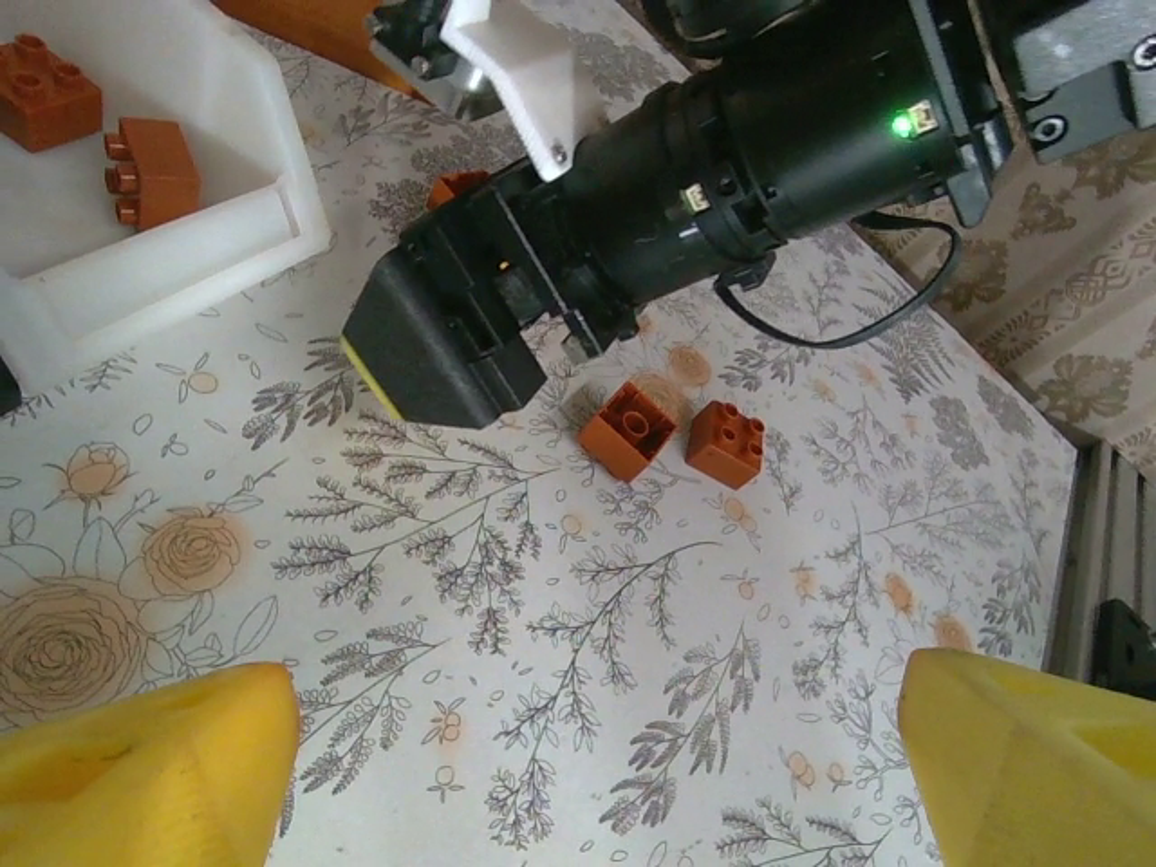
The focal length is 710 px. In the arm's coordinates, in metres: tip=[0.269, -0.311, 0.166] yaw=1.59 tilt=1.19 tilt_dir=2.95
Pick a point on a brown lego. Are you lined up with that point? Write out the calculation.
Brown lego: at (49, 107)
Where the gripper would land, going straight down: (357, 856)
Error right in the picture ≈ -0.167 m
Error up in the picture ≈ 0.224 m
Picture right, in the arm's axes = (cos(yaw), sin(yaw)) = (cos(1.59), sin(1.59)) = (-0.019, 1.000)
Picture up, in the arm's axes = (-sin(yaw), cos(yaw)) = (-1.000, -0.019)
Move = error right × picture right + error up × picture up = -0.167 × (-0.019, 1.000) + 0.224 × (-1.000, -0.019) = (-0.221, -0.171) m
Goal = tip + move = (0.269, -0.311) + (-0.221, -0.171) = (0.048, -0.482) m
Length of the move = √((-0.221)² + (-0.171)²) = 0.279 m
Lined up (within 0.02 m)? 0.279 ≥ 0.02, so no
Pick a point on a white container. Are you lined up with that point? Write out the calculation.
White container: at (91, 284)
Where the gripper would land, going straight down: (357, 856)
Error right in the picture ≈ -0.115 m
Error up in the picture ≈ 0.130 m
Picture right, in the arm's axes = (cos(yaw), sin(yaw)) = (cos(1.59), sin(1.59)) = (-0.019, 1.000)
Picture up, in the arm's axes = (-sin(yaw), cos(yaw)) = (-1.000, -0.019)
Move = error right × picture right + error up × picture up = -0.115 × (-0.019, 1.000) + 0.130 × (-1.000, -0.019) = (-0.128, -0.117) m
Goal = tip + move = (0.269, -0.311) + (-0.128, -0.117) = (0.141, -0.428) m
Length of the move = √((-0.128)² + (-0.117)²) = 0.173 m
Lined up (within 0.02 m)? 0.173 ≥ 0.02, so no
